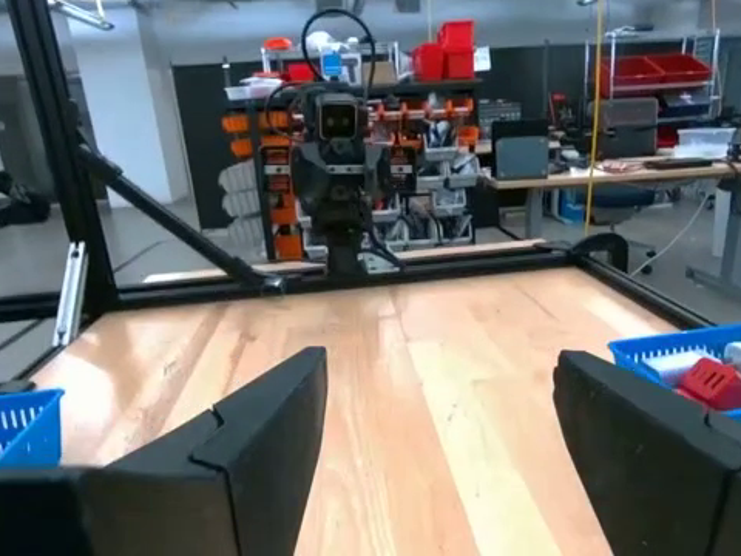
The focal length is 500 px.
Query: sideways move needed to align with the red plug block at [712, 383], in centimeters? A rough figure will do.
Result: Right 21 cm
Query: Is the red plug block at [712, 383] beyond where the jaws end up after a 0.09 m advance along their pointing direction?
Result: Yes
